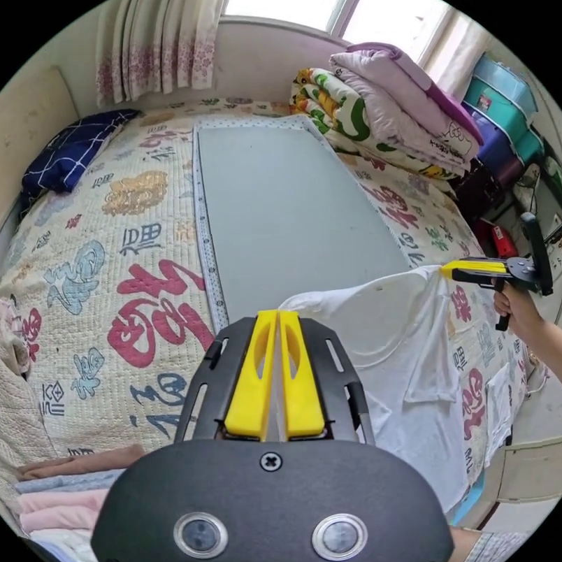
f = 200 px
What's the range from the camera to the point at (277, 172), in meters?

Approximately 0.504 meters.

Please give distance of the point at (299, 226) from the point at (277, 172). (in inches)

I'd say 8.2 inches.

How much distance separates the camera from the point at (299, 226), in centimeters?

41.7 centimeters, roughly.

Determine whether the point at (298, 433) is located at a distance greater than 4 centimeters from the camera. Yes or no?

Yes

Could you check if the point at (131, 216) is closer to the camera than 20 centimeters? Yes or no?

No

